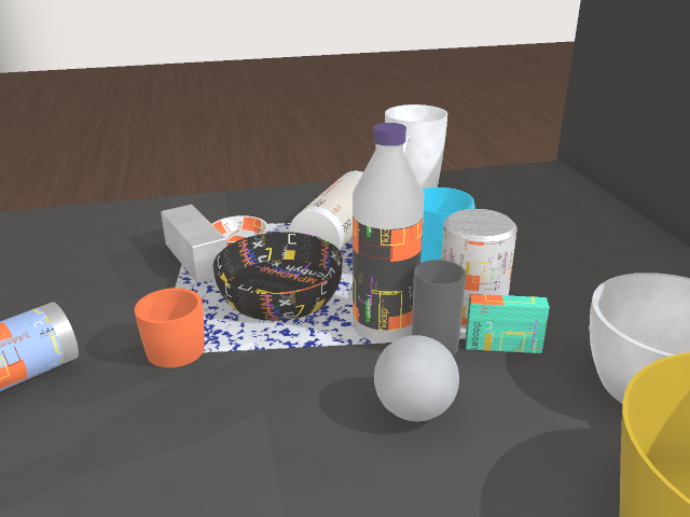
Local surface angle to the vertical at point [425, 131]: 2°
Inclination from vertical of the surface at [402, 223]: 0°
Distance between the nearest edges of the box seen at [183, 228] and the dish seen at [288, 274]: 0.5 cm
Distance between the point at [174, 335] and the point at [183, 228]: 21.5 cm
